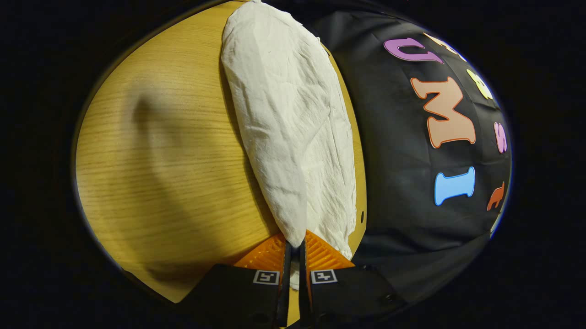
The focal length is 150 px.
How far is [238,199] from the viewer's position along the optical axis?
9.9 cm

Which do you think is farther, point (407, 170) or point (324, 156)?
point (407, 170)

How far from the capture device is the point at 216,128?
8.9 cm

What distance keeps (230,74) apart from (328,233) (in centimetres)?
22.4

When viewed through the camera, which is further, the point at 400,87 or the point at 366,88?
the point at 366,88

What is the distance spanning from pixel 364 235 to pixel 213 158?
0.819m

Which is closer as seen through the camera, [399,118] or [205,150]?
[205,150]

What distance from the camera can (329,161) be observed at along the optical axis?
0.676ft

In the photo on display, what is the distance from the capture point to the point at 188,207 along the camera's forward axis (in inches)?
2.71

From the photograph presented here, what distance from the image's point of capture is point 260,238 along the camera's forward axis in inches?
4.25

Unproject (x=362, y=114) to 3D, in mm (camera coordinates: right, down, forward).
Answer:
(345, -303, 634)

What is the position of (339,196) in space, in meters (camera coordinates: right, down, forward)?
(0.064, 0.046, 0.198)

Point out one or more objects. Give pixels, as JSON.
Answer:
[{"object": "trousers", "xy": [293, 132]}]

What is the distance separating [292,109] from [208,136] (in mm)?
108

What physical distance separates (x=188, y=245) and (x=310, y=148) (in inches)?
6.65

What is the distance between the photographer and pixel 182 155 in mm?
69

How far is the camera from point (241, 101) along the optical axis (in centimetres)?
9.5

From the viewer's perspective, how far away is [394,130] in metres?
0.544
